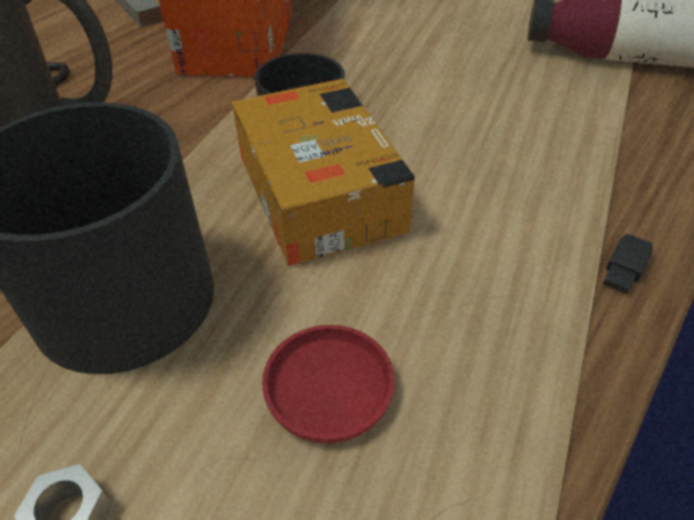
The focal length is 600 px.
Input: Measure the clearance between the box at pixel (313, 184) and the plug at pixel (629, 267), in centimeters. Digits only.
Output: 10.0
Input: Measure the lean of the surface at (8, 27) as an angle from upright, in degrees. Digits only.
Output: 1
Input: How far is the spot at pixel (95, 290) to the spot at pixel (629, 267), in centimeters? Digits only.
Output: 24.6
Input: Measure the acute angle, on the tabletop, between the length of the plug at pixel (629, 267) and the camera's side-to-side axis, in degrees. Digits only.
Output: 56
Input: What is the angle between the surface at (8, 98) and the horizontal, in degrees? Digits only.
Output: 89
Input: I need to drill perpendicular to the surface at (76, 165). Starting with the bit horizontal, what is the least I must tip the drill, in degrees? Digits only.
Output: 0
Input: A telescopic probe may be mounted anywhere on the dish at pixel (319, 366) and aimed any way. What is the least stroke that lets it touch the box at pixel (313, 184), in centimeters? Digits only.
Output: 4.7
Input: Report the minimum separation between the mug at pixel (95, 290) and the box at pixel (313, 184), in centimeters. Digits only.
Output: 3.8
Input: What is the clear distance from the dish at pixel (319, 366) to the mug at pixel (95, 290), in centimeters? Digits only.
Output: 4.2
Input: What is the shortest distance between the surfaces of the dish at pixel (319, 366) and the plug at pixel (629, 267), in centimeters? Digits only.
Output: 11.9
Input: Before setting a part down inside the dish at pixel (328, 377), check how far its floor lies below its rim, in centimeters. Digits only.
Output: 0.7
